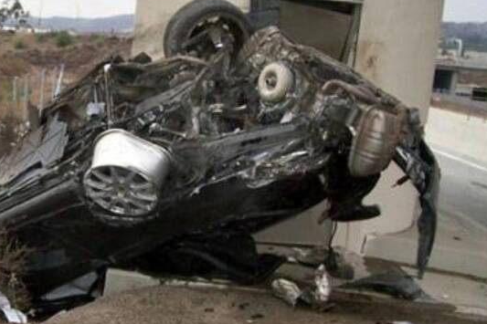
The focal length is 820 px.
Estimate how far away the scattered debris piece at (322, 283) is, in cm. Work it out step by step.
Edges: (320, 264), (323, 303)
Real size ≈ 27.4 cm
Apparent size = √((323 - 320)² + (303 - 264)²) = 39 px
Distance from the camera = focal length × real size / apparent size = 820 × 27.4 / 39 = 576.1 cm
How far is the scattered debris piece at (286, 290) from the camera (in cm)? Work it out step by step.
Edges: (271, 280), (300, 299)
Real size ≈ 24.5 cm
Apparent size = √((300 - 271)² + (299 - 280)²) = 35 px
Distance from the camera = focal length × real size / apparent size = 820 × 24.5 / 35 = 574.0 cm
